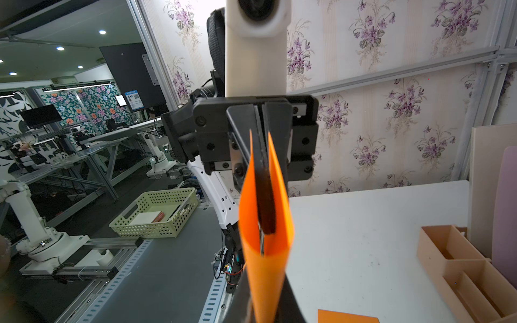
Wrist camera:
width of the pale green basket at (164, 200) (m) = 0.318
